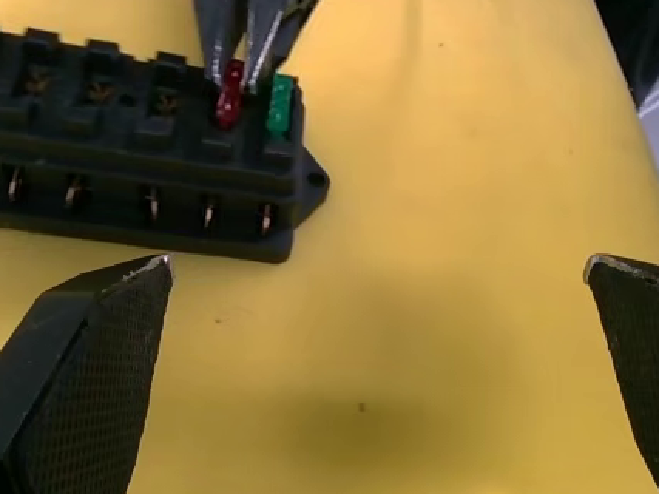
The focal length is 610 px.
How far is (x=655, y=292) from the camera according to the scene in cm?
8.5

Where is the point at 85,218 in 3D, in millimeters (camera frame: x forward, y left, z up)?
(158, 63, 8)

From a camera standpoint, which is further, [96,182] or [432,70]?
[432,70]

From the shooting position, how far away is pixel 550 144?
0.776 ft

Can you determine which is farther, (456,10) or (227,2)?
(456,10)

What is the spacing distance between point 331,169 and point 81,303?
0.139m

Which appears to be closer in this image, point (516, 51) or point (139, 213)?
point (139, 213)

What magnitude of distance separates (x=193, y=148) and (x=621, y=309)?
101mm

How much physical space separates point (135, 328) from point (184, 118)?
79mm

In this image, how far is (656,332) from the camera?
0.085 metres

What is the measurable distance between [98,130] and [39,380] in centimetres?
9.7

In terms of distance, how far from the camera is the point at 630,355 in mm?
92

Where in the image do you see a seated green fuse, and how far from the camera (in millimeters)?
(280, 108), 153 millimeters

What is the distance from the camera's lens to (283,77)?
0.157 m

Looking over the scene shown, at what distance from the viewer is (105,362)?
0.245 feet

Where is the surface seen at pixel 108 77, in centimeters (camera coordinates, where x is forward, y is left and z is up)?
(15.3, 5.6, 4.3)

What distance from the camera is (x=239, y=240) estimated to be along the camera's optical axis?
16.6 cm

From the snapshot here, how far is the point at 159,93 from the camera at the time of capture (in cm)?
15.4
